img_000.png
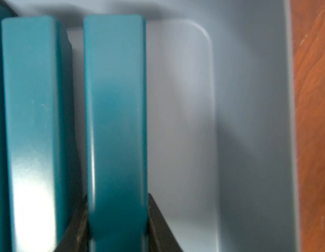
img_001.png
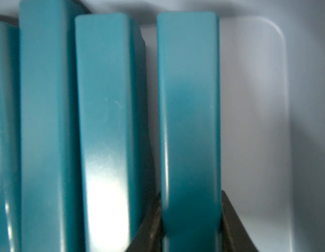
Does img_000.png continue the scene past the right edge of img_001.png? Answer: Yes
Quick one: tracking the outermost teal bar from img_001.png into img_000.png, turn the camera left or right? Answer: Left
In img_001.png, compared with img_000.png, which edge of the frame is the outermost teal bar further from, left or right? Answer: Left
